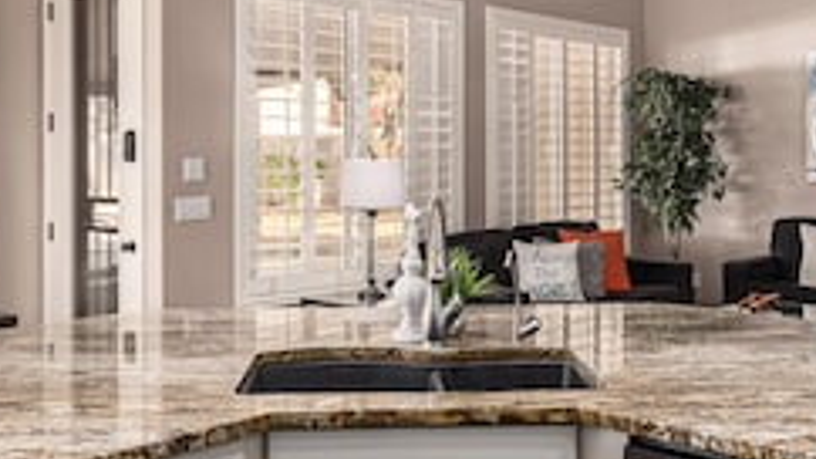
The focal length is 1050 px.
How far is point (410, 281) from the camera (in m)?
2.62
